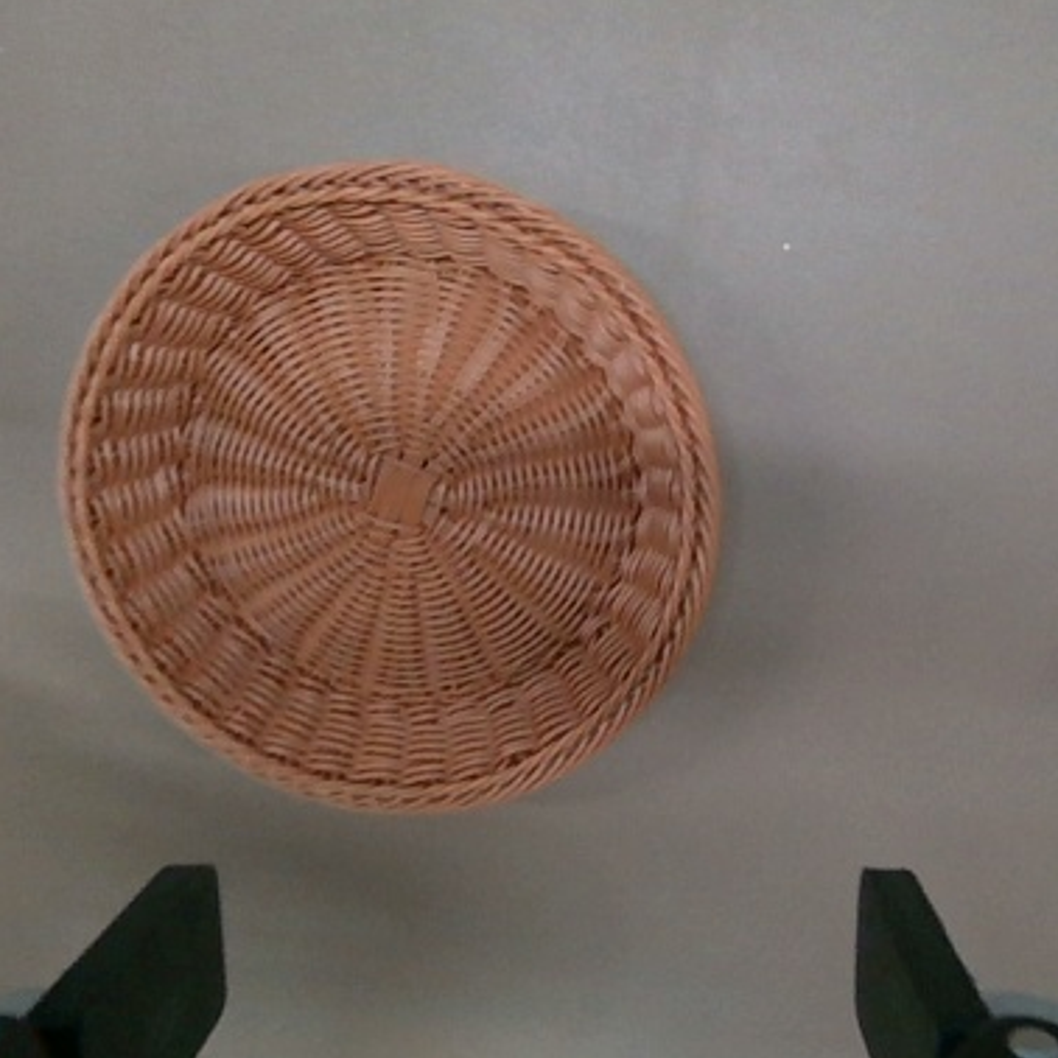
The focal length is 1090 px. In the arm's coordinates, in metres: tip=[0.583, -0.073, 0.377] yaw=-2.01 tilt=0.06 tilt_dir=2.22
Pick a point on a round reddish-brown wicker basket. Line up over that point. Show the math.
Round reddish-brown wicker basket: at (390, 482)
Where the gripper would land: (619, 482)
Offset right in the picture ≈ -0.109 m
Offset up in the picture ≈ 0.002 m
Picture right, in the arm's axes = (cos(yaw), sin(yaw)) = (cos(-2.01), sin(-2.01)) = (-0.425, -0.905)
Picture up, in the arm's axes = (-sin(yaw), cos(yaw)) = (0.905, -0.425)
Move = offset right · picture right + offset up · picture up = -0.109 · (-0.425, -0.905) + 0.002 · (0.905, -0.425) = (0.048, 0.098) m
Target = tip + move = (0.583, -0.073) + (0.048, 0.098) = (0.631, 0.025) m
Length of the move = √(0.048² + 0.098²) = 0.109 m
Lined up before moving (within 0.02 m)? 0.109 ≥ 0.02, so no
